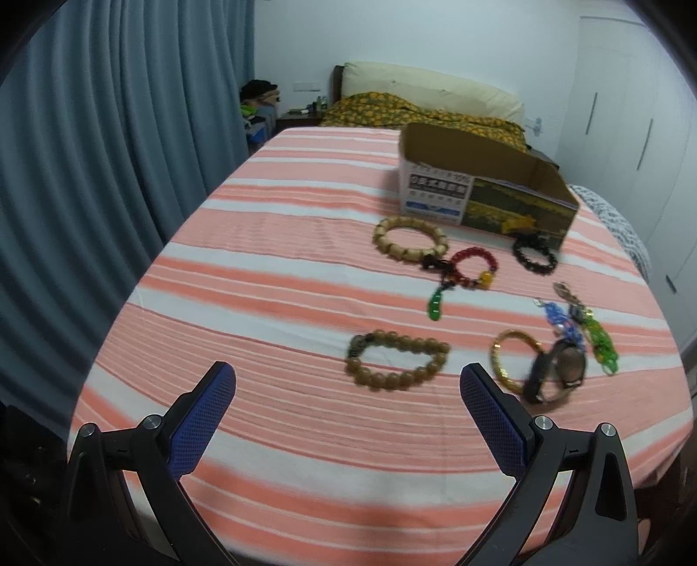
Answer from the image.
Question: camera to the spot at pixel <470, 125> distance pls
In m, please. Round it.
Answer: Maybe 1.75 m.

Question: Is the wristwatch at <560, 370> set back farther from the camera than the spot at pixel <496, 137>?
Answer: no

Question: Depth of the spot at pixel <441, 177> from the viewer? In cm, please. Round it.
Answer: It's 31 cm away.

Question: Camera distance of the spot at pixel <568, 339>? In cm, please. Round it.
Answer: Depth: 18 cm.

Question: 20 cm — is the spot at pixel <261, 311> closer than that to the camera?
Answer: no

